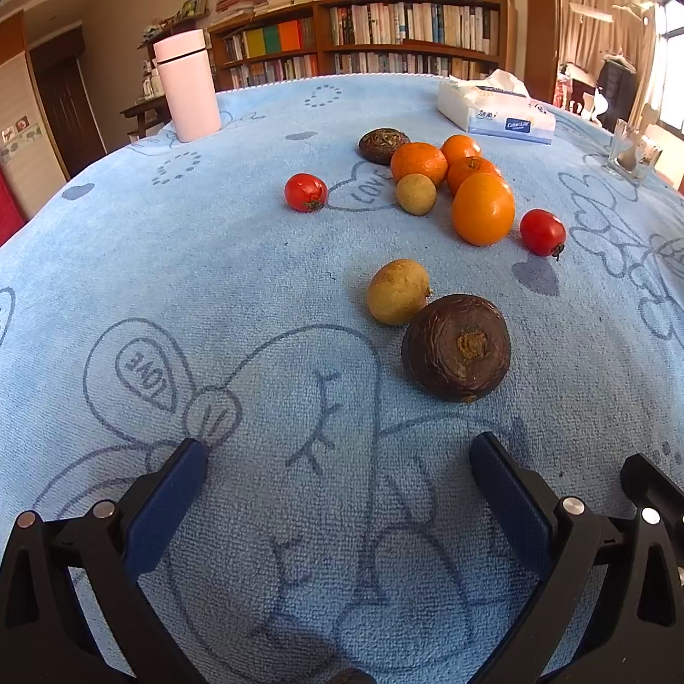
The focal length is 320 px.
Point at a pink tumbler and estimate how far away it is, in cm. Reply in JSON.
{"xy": [198, 103], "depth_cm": 29.4}
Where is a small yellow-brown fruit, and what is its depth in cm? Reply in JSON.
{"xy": [397, 290], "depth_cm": 12.3}
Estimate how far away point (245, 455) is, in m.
0.107
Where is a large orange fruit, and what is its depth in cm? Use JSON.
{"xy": [485, 205], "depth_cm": 14.6}
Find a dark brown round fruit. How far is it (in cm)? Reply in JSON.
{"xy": [455, 345], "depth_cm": 10.6}
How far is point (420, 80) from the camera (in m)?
0.347
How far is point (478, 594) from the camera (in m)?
0.072
